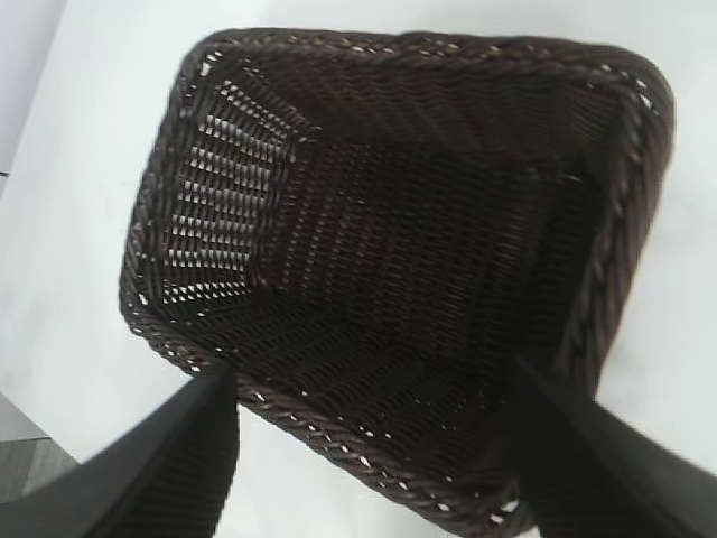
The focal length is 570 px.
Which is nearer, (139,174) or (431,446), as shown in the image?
(431,446)

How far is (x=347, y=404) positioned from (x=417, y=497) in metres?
0.06

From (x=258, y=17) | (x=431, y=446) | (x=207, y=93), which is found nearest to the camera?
(x=431, y=446)

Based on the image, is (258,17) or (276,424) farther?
(258,17)

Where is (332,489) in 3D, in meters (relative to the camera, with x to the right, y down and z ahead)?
(-0.018, 0.139, 0.346)

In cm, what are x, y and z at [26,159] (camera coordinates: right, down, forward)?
(-36.4, -10.5, 62.9)

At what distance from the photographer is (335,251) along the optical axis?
0.38 metres

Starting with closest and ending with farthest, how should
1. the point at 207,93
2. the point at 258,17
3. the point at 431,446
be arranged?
the point at 431,446, the point at 207,93, the point at 258,17

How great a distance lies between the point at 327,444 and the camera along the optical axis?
0.25 m

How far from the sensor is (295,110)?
38.3 cm

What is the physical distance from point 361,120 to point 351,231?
71mm

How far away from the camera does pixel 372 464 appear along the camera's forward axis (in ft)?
0.78

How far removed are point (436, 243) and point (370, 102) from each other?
90 millimetres

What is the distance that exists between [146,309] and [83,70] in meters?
0.38

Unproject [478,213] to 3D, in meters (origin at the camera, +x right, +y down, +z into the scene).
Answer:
(0.067, -0.025, 0.330)

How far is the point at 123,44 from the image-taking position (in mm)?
580

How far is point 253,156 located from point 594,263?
0.835 ft

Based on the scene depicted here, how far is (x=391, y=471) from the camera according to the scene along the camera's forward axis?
0.23 meters

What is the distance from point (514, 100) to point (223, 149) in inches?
7.83

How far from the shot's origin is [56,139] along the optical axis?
0.60m

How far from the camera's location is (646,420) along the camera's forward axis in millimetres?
269

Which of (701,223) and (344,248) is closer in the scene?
(701,223)

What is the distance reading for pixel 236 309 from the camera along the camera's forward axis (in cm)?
36.7
